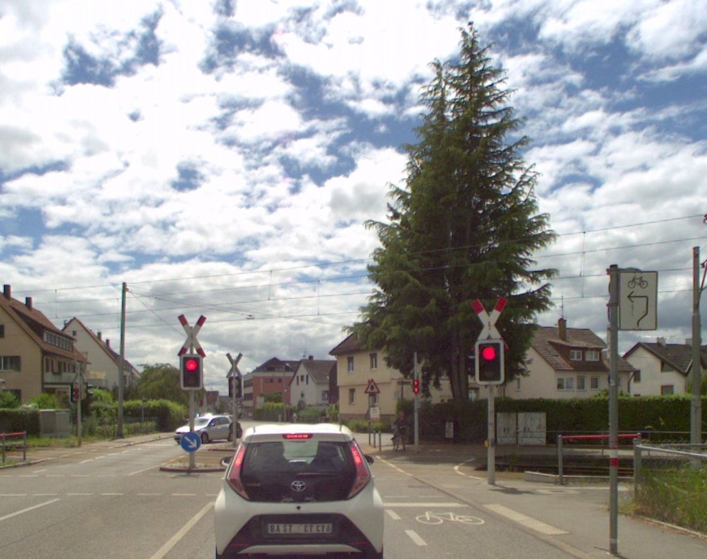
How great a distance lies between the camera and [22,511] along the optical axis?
946 cm

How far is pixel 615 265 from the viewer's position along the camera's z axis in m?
7.30

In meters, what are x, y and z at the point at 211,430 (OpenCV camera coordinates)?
(-7.75, 7.98, 33.30)

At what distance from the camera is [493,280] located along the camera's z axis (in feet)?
94.5

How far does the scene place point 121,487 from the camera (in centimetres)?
1293

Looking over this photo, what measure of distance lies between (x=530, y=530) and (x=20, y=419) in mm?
31740

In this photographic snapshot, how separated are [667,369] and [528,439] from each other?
5104 cm

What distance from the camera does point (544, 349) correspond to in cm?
6169

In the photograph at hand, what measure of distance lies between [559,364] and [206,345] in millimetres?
47919

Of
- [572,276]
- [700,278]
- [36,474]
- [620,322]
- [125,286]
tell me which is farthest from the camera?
[125,286]

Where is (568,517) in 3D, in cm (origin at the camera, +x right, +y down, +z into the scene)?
(308, 340, 911)

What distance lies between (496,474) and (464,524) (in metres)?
10.2

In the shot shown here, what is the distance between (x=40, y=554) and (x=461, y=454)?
66.4 ft

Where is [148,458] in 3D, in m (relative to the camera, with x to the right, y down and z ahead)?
(-7.62, 6.46, 22.31)

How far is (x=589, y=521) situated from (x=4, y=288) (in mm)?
61213

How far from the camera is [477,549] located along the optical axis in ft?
22.8

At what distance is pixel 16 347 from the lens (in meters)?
52.5

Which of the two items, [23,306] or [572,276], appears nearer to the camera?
[572,276]

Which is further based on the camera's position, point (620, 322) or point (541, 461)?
point (541, 461)

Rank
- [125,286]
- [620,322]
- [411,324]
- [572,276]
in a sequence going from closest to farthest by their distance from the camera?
[620,322], [572,276], [411,324], [125,286]

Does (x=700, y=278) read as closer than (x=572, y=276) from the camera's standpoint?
No

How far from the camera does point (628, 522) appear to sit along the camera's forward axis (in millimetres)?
8544

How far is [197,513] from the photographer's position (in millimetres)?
9416
